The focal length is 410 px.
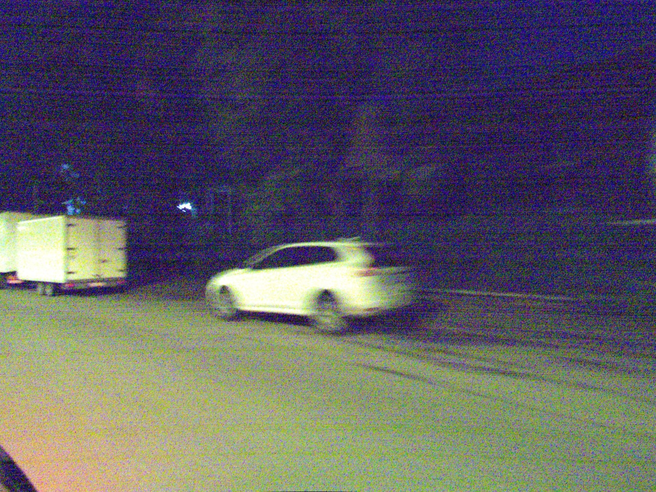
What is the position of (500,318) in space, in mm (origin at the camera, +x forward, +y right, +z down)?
(7868, 3263, 1333)

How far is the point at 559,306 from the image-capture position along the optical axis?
353 inches

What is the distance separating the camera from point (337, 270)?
711 centimetres

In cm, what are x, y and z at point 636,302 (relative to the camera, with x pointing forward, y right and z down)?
(815, 597, 107)

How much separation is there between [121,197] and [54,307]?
801cm

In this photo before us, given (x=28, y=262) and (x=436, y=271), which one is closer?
(x=436, y=271)

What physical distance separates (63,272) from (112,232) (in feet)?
6.86

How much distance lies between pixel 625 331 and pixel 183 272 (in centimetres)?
1896

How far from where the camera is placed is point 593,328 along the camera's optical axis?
22.7 feet

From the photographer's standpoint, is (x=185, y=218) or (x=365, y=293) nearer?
(x=365, y=293)

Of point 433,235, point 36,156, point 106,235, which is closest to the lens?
point 433,235

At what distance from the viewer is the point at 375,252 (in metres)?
7.03

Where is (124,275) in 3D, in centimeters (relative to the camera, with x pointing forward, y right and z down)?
(1492, -754, 106)

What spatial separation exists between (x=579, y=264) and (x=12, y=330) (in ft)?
38.1

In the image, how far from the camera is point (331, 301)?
7207 millimetres

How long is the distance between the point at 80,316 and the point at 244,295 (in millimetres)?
4633

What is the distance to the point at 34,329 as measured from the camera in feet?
26.4

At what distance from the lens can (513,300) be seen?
983 centimetres

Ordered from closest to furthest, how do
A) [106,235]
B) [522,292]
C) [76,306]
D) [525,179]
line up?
[522,292]
[76,306]
[106,235]
[525,179]

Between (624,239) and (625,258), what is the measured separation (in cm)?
51

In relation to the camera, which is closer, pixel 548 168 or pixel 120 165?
pixel 548 168

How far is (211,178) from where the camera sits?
21827mm

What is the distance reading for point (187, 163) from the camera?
69.1ft
